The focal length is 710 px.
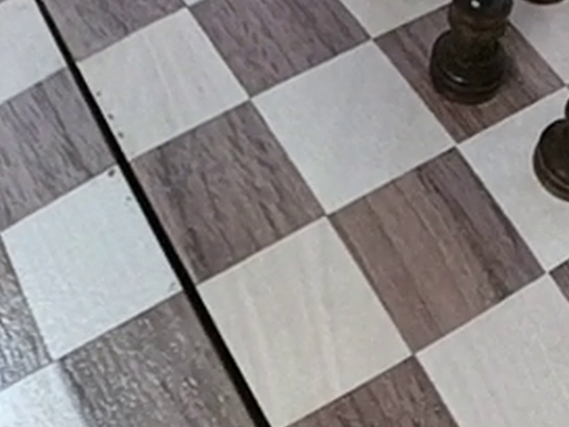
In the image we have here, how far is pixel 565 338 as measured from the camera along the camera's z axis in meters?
0.121

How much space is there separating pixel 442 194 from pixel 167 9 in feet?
0.246

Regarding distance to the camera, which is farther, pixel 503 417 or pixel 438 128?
pixel 438 128

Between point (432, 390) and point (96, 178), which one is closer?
point (432, 390)

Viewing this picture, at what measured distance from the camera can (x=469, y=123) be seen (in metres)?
0.140

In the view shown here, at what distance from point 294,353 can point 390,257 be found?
25 mm

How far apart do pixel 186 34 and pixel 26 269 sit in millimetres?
62

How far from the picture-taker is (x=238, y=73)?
0.149m

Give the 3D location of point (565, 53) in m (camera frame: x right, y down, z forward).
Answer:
(0.062, -0.036, 0.147)

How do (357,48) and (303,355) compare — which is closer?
(303,355)

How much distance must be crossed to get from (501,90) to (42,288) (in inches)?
3.96

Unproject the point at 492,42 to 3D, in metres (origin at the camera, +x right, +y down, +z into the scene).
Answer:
(0.040, -0.033, 0.130)

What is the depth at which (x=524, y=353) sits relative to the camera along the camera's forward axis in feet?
0.394

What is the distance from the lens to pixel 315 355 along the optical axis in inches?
4.83

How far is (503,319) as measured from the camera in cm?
12.3

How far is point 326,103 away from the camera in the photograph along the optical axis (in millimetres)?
144

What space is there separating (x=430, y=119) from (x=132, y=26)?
7.0 centimetres

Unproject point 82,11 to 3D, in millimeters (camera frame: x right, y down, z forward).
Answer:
(-47, -49, 161)

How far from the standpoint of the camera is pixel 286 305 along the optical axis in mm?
127

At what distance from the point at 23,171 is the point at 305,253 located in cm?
6.2

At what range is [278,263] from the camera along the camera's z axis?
13.0 cm
